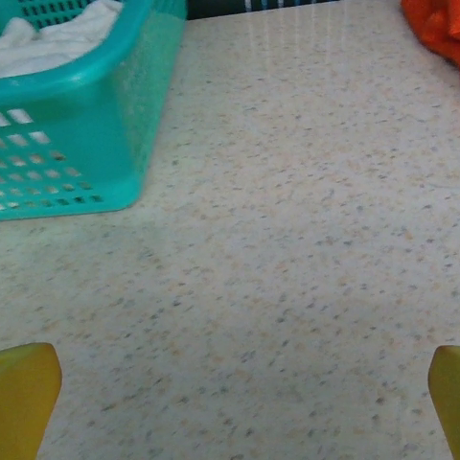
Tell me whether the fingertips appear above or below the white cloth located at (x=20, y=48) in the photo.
below
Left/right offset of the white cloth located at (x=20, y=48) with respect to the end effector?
left 8.4 in
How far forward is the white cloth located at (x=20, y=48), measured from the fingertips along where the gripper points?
about 12.6 in
